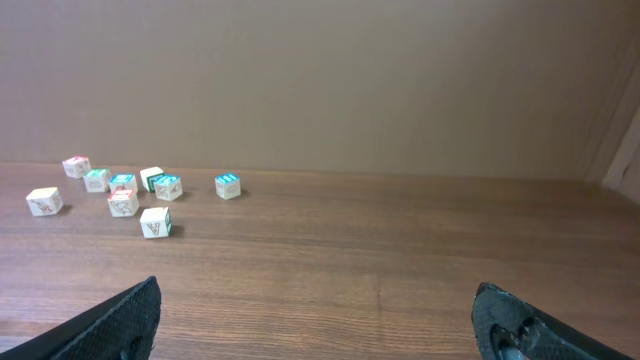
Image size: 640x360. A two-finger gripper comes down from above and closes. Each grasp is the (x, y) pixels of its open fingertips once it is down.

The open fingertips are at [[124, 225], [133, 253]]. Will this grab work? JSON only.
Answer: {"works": false, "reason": "misses"}

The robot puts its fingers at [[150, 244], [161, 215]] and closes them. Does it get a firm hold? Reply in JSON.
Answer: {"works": true}

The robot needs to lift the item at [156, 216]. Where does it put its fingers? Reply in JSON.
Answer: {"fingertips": [[128, 235], [185, 228]]}

